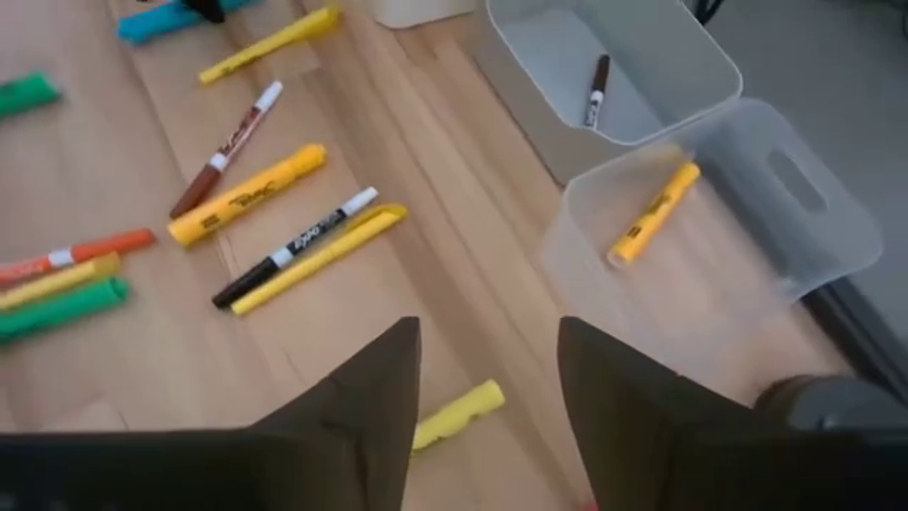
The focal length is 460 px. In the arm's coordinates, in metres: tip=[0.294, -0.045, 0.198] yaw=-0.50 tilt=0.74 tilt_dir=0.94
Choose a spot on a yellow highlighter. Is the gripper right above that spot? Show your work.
Yellow highlighter: at (203, 220)
Where the gripper would land: (429, 400)
Error right in the image ~ -0.158 m
Error up in the image ~ 0.113 m
Image right, in the arm's axes = (cos(yaw), sin(yaw)) = (cos(-0.50), sin(-0.50)) = (0.878, -0.479)
Image up, in the arm's axes = (-sin(yaw), cos(yaw)) = (0.479, 0.878)
Move = error right * image right + error up * image up = -0.158 * (0.878, -0.479) + 0.113 * (0.479, 0.878) = (-0.085, 0.175) m
Goal = tip + move = (0.294, -0.045) + (-0.085, 0.175) = (0.209, 0.130) m
Length of the move = sqrt((-0.085)**2 + 0.175**2) = 0.195 m
Lined up (within 0.02 m)? 0.195 >= 0.02, so no
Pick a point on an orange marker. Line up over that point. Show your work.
Orange marker: at (124, 242)
Where the gripper would land: (429, 400)
Error right in the image ~ -0.209 m
Error up in the image ~ 0.098 m
Image right, in the arm's axes = (cos(yaw), sin(yaw)) = (cos(-0.50), sin(-0.50)) = (0.878, -0.479)
Image up, in the arm's axes = (-sin(yaw), cos(yaw)) = (0.479, 0.878)
Move = error right * image right + error up * image up = -0.209 * (0.878, -0.479) + 0.098 * (0.479, 0.878) = (-0.137, 0.186) m
Goal = tip + move = (0.294, -0.045) + (-0.137, 0.186) = (0.157, 0.141) m
Length of the move = sqrt((-0.137)**2 + 0.186**2) = 0.231 m
Lined up before the move (within 0.02 m)? 0.231 >= 0.02, so no
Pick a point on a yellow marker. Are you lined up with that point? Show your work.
Yellow marker: at (629, 247)
Where the gripper would land: (429, 400)
Error right in the image ~ 0.146 m
Error up in the image ~ 0.110 m
Image right, in the arm's axes = (cos(yaw), sin(yaw)) = (cos(-0.50), sin(-0.50)) = (0.878, -0.479)
Image up, in the arm's axes = (-sin(yaw), cos(yaw)) = (0.479, 0.878)
Move = error right * image right + error up * image up = 0.146 * (0.878, -0.479) + 0.110 * (0.479, 0.878) = (0.181, 0.027) m
Goal = tip + move = (0.294, -0.045) + (0.181, 0.027) = (0.475, -0.018) m
Length of the move = sqrt(0.181**2 + 0.027**2) = 0.183 m
Lined up (within 0.02 m)? 0.183 >= 0.02, so no
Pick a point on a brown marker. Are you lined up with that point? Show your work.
Brown marker: at (206, 179)
Where the gripper would land: (429, 400)
Error right in the image ~ -0.166 m
Error up in the image ~ 0.149 m
Image right, in the arm's axes = (cos(yaw), sin(yaw)) = (cos(-0.50), sin(-0.50)) = (0.878, -0.479)
Image up, in the arm's axes = (-sin(yaw), cos(yaw)) = (0.479, 0.878)
Move = error right * image right + error up * image up = -0.166 * (0.878, -0.479) + 0.149 * (0.479, 0.878) = (-0.074, 0.210) m
Goal = tip + move = (0.294, -0.045) + (-0.074, 0.210) = (0.220, 0.165) m
Length of the move = sqrt((-0.074)**2 + 0.210**2) = 0.223 m
Lined up (within 0.02 m)? 0.223 >= 0.02, so no
